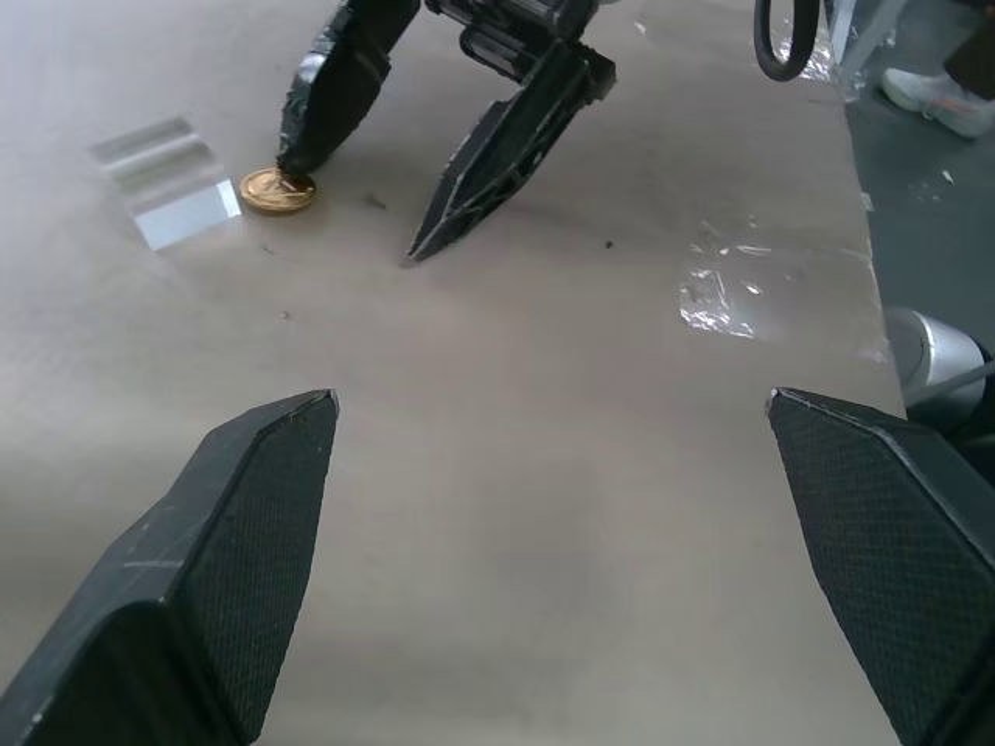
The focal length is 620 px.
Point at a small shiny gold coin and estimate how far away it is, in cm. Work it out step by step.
Location: (274, 193)
Edge pixels: (240, 190), (314, 190)
Size in the image = 314 - 240 = 74 px
Actual size ≈ 2.3 cm
Depth = focal length · actual size / size in the image = 620 · 2.3 / 74 = 19.3 cm
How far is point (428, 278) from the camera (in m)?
0.185
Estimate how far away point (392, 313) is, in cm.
17.7
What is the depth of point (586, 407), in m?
0.167
